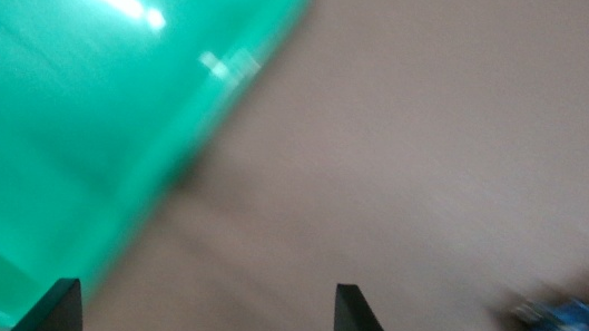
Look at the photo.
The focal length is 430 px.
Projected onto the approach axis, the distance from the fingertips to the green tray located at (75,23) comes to 78 mm.
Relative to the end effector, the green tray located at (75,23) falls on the left.
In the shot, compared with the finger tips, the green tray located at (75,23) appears higher.
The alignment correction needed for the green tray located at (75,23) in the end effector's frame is 76 mm left and 121 mm up.
